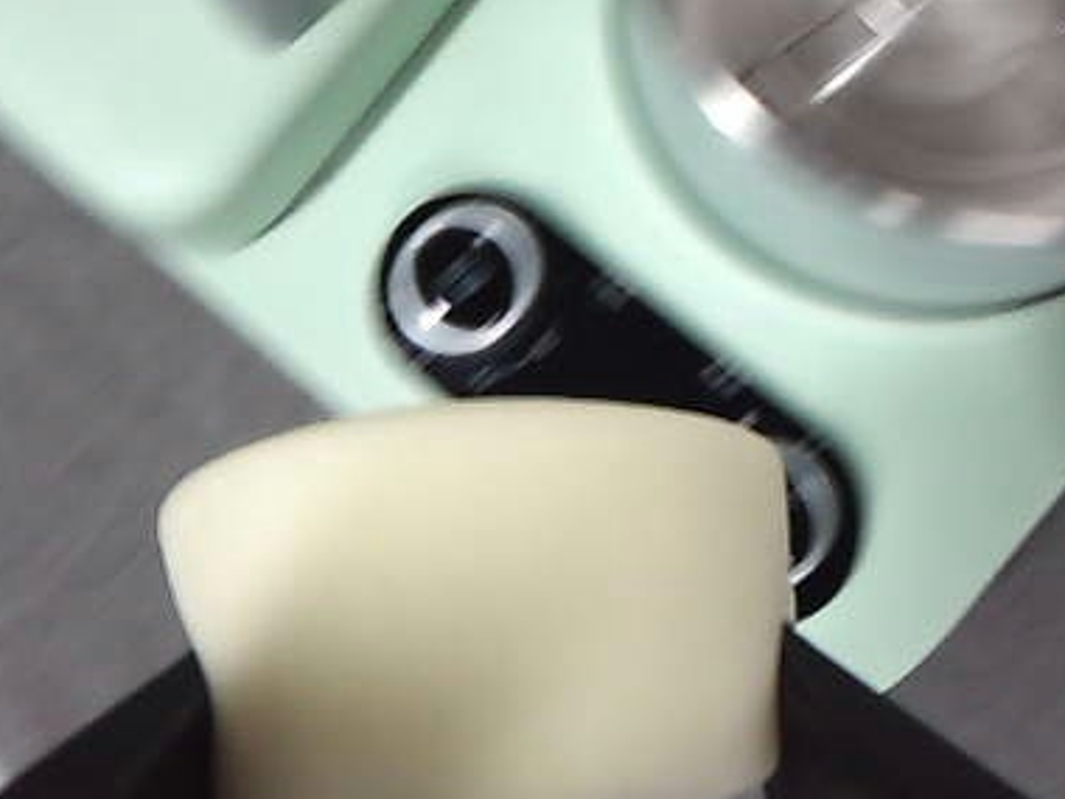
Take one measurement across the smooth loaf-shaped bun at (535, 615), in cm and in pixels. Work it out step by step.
True size ≈ 5.0 cm
Edges: (201, 657), (785, 584)
Apparent size = sqrt((785 - 201)^2 + (657 - 584)^2) = 589 px
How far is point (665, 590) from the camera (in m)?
0.098
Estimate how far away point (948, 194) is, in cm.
22.5
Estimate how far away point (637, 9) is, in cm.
23.1
